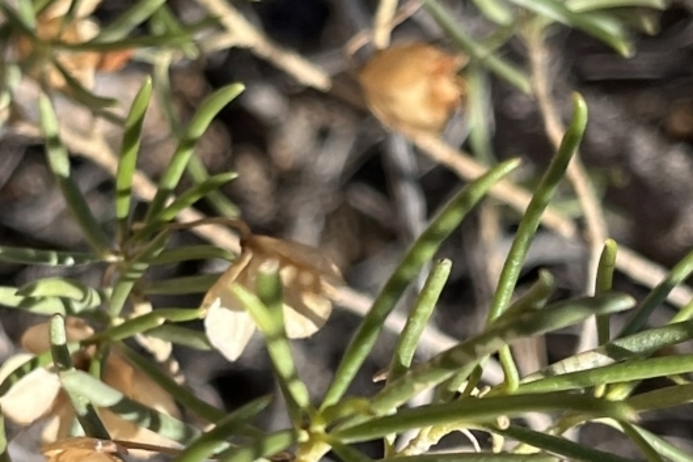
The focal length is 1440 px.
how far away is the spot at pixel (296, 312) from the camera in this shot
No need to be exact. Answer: 15 centimetres.
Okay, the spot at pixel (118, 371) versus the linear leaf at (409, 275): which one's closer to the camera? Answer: The linear leaf at (409, 275).
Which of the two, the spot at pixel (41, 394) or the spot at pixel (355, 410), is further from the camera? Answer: The spot at pixel (41, 394).
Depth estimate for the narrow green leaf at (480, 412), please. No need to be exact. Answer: 12 centimetres.
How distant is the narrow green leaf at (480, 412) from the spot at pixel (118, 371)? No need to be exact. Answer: 5 centimetres.
